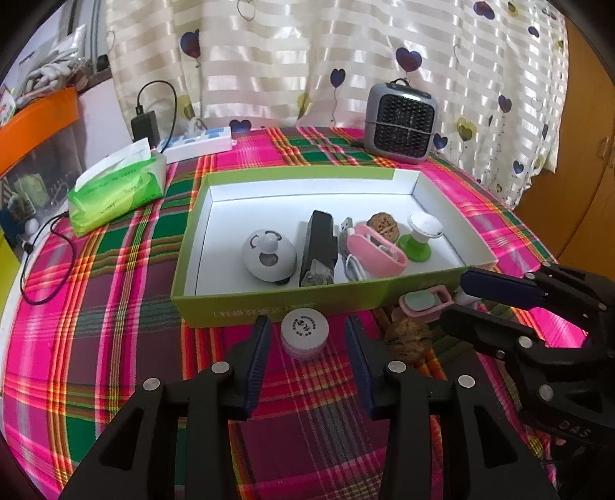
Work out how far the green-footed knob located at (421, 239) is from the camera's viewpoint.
7.1 inches
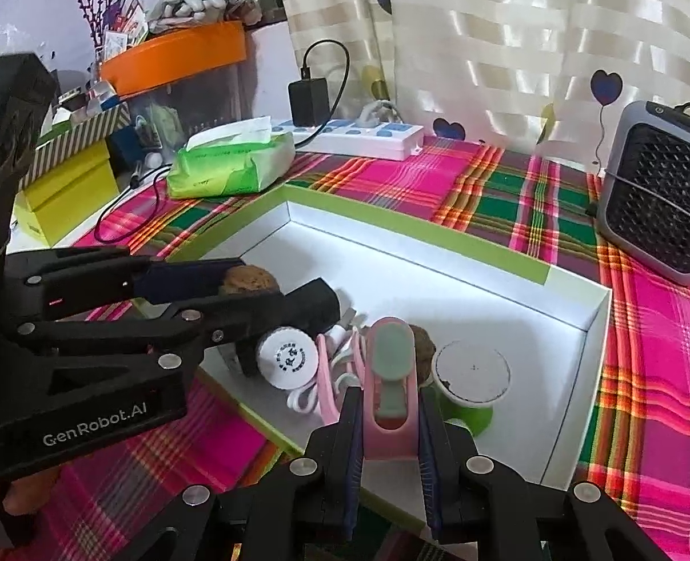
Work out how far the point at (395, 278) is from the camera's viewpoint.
8.7 inches
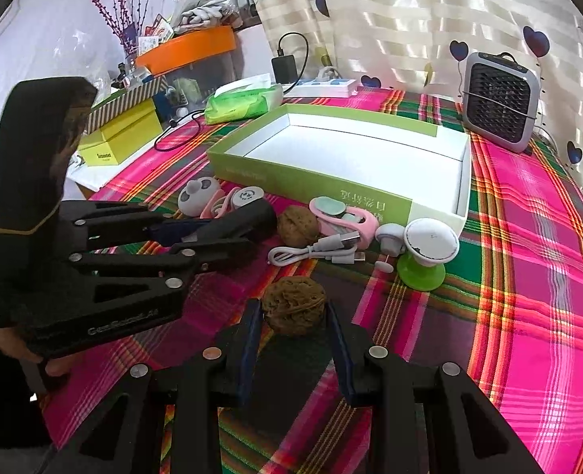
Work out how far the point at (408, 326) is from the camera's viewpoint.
4.8 inches
